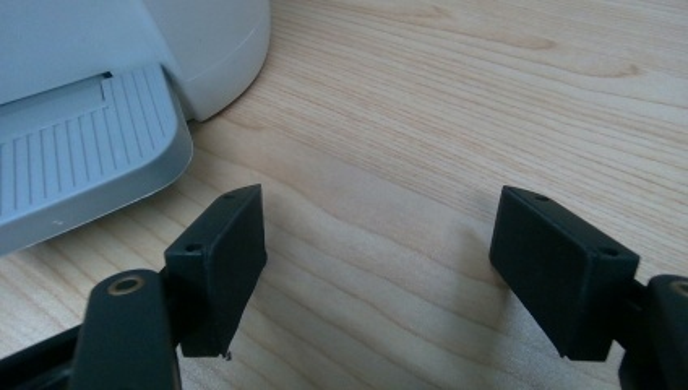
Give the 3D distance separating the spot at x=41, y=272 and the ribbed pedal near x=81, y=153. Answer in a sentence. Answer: I'd say 2 inches.
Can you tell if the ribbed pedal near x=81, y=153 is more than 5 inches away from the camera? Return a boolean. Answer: False
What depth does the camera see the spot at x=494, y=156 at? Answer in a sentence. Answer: It's roughly 5 inches from the lens.
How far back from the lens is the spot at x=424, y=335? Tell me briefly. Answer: Looks like 4 inches.
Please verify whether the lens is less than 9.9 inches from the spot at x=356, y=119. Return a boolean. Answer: True
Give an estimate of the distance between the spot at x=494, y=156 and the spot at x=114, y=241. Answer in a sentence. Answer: The distance is about 5 inches.
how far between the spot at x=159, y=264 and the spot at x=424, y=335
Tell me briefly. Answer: Around 3 inches.
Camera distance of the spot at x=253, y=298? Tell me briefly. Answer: Approximately 4 inches.
